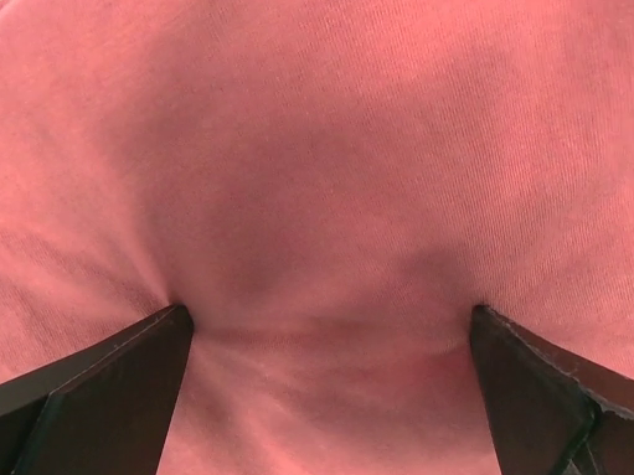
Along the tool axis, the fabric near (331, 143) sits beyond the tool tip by 0.021m.
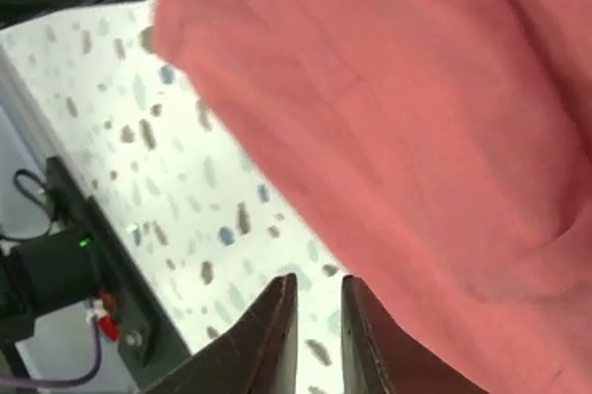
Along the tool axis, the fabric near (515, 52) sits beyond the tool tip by 0.069m.
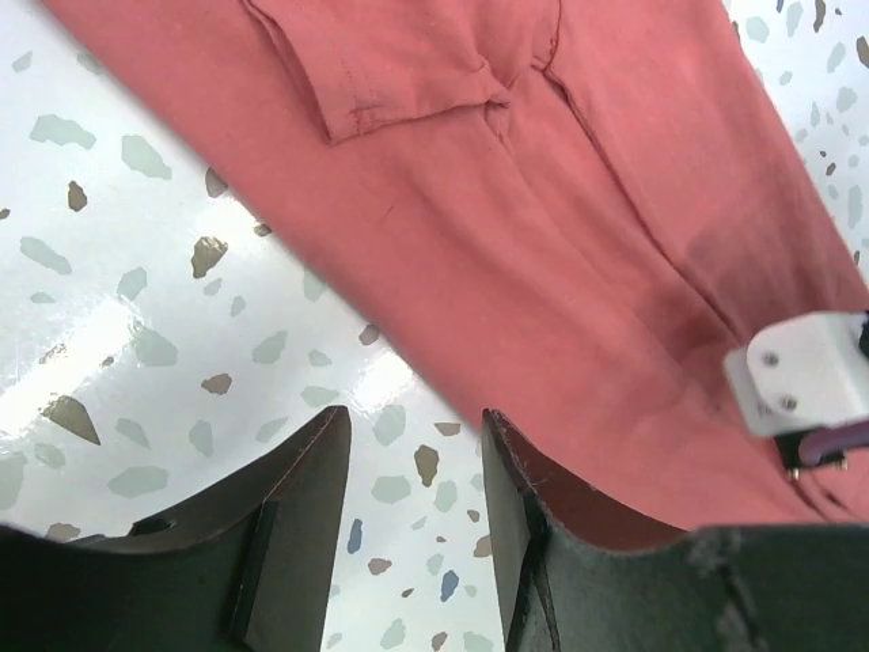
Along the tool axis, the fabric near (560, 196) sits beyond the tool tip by 0.142m.
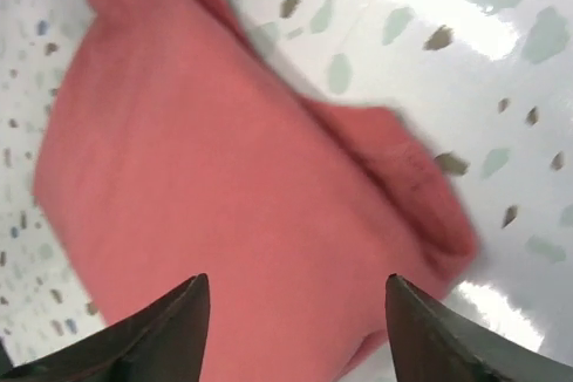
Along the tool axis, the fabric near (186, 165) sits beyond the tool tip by 0.122m.
